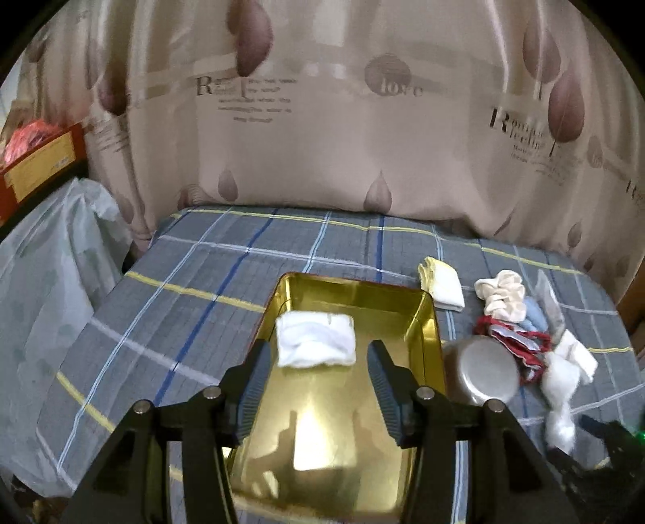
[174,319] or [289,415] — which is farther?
[174,319]

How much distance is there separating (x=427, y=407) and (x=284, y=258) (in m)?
0.326

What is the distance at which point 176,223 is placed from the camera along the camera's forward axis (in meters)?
0.459

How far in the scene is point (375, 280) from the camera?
13.53 inches

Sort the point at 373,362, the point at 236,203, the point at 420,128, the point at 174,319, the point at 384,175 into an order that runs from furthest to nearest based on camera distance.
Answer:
the point at 236,203, the point at 384,175, the point at 420,128, the point at 174,319, the point at 373,362

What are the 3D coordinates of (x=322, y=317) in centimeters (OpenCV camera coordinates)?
(0.5, 4.1, 25.4)

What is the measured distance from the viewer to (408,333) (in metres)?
0.279

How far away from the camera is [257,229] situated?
43.4cm

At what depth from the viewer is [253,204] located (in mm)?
476

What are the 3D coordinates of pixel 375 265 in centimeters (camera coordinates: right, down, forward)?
(8.8, -2.0, 36.7)

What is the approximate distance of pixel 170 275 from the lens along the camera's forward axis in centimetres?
34.3

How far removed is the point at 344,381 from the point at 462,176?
0.392 m

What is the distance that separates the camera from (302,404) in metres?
0.215

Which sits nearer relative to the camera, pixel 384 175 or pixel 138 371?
pixel 138 371

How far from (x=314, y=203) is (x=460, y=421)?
43.8cm

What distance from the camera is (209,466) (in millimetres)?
45

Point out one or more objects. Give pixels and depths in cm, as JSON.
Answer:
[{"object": "gold tin tray", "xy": [427, 322], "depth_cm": 25.4}, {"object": "white sock", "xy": [317, 338], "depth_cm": 23.7}, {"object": "curtain", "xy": [322, 121], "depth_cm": 33.5}]

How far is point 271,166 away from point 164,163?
246 mm
